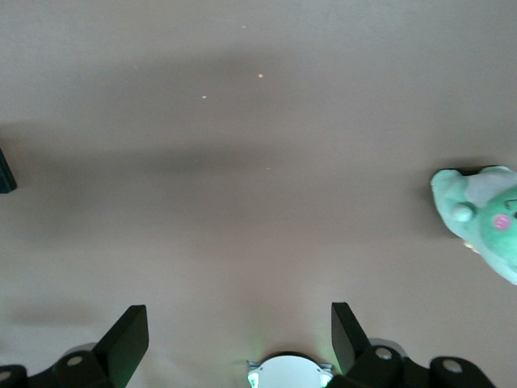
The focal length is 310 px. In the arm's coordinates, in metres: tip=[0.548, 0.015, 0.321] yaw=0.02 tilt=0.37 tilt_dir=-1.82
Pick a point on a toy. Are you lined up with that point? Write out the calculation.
Toy: at (477, 205)
Spot straight below the gripper: (272, 136)
Offset right in the image ≈ 0.249 m
Offset up in the image ≈ -0.051 m
Image right, in the arm's axes = (cos(yaw), sin(yaw)) = (cos(0.02), sin(0.02)) = (1.000, 0.020)
Image up, in the arm's axes = (-sin(yaw), cos(yaw)) = (-0.020, 1.000)
Move = offset right × image right + offset up × image up = 0.249 × (1.000, 0.020) + (-0.051) × (-0.020, 1.000) = (0.250, -0.046) m
New position = tip + move = (0.548, 0.015) + (0.250, -0.046) = (0.798, -0.031) m
Length of the move = √(0.250² + (-0.046)²) = 0.254 m
Lined up (within 0.02 m)? 0.254 ≥ 0.02, so no
